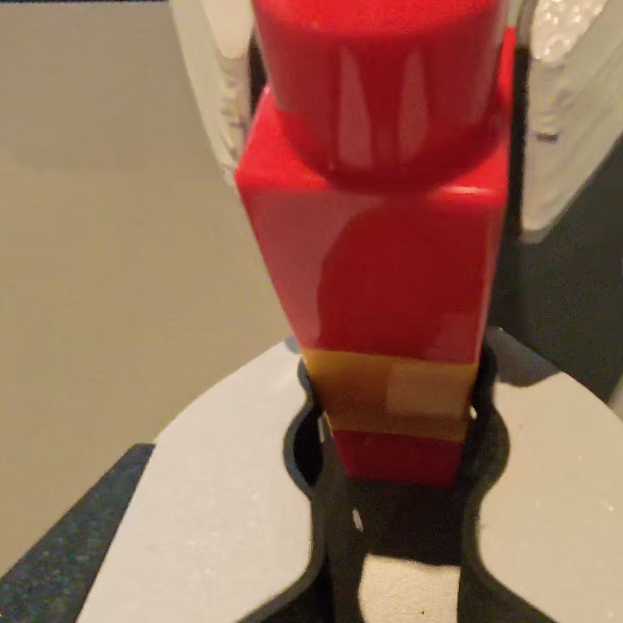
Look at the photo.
(1) camera to pixel (511,600) distance pls
Solution: Approximately 0.063 m.
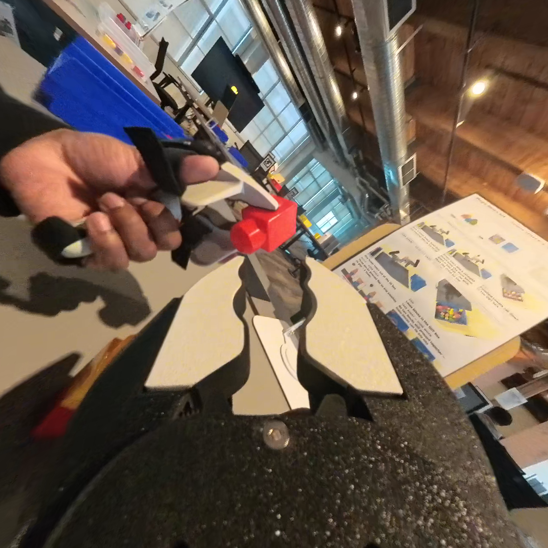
(2) camera to pixel (155,300) distance pls
Solution: Approximately 0.312 m.
